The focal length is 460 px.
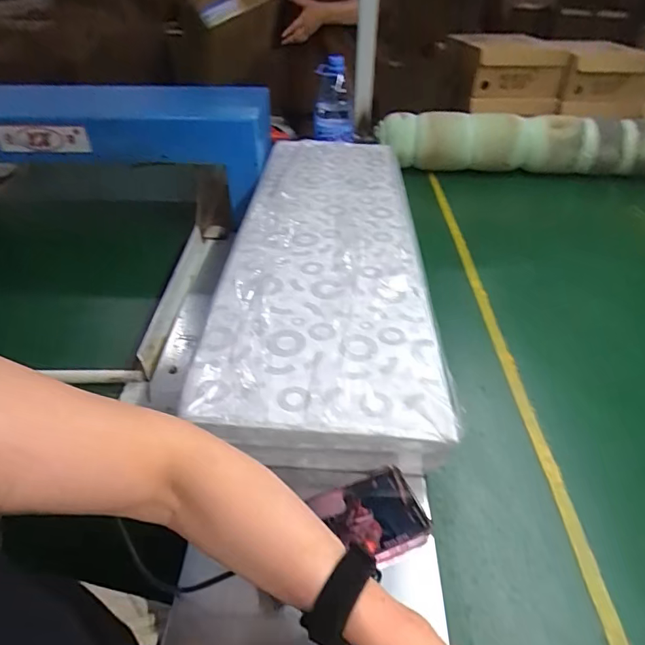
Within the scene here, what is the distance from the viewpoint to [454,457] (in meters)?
0.553

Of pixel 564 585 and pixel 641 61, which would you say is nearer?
pixel 564 585

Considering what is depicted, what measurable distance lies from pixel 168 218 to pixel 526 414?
992 millimetres

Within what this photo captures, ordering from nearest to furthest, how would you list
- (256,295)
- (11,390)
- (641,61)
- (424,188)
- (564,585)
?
1. (11,390)
2. (564,585)
3. (256,295)
4. (424,188)
5. (641,61)

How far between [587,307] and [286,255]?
557 mm

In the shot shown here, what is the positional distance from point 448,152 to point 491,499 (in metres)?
1.052

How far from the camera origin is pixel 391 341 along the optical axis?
58.2 centimetres

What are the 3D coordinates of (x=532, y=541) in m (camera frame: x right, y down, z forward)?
(0.219, 0.229, 0.484)

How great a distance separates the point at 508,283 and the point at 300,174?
499mm

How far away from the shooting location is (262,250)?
29.27 inches

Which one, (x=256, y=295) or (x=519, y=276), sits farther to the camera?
(x=519, y=276)

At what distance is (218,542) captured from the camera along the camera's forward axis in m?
0.304

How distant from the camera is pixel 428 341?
1.903ft

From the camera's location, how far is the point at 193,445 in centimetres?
31.0

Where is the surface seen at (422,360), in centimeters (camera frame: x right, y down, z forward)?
(12.0, 4.6, 55.7)

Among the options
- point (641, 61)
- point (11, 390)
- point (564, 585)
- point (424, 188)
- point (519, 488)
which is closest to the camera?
point (11, 390)

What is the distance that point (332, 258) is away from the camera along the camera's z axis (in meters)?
0.735

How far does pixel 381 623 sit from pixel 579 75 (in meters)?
1.590

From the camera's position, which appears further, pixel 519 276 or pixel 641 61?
pixel 641 61

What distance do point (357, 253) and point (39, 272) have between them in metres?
1.027

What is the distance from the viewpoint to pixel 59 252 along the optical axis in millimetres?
1305

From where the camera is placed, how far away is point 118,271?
1.314 m

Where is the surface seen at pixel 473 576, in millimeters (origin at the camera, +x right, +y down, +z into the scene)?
(149, 251, 456)
